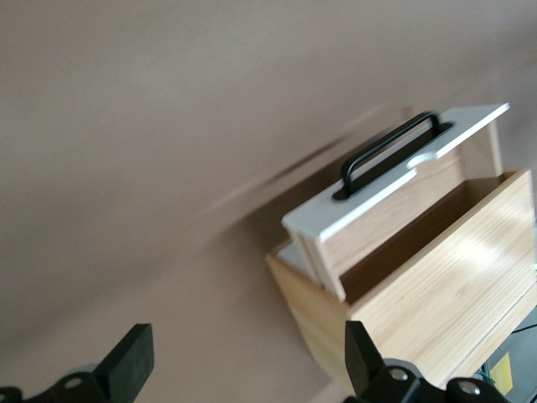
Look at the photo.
The drawer seen at <393, 167> closer than 12 cm to the fingertips? (yes/no)
no

